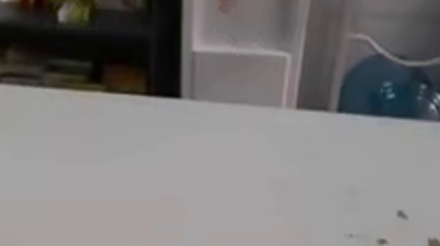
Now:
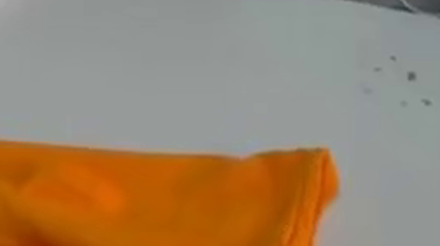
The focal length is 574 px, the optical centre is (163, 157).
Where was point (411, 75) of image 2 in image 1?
out of view
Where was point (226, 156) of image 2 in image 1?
out of view
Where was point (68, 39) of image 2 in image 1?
out of view
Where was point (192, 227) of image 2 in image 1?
out of view
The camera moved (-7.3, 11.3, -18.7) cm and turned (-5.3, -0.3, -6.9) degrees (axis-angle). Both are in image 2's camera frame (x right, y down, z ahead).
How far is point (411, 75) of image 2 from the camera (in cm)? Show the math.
In image 1: out of view, so can't triangulate
Depth by eye ≈ 51.4 cm
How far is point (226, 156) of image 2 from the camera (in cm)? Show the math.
In image 1: out of view, so can't triangulate
Depth by eye ≈ 39.4 cm
